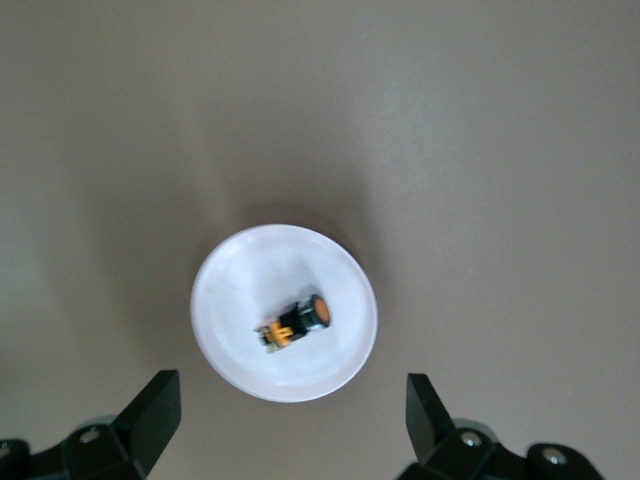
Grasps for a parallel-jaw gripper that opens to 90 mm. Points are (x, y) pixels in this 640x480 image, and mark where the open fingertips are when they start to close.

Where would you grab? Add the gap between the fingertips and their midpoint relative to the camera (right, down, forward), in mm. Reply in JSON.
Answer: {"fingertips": [[284, 295], [308, 338]], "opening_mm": 51, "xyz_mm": [-26, 77, 393]}

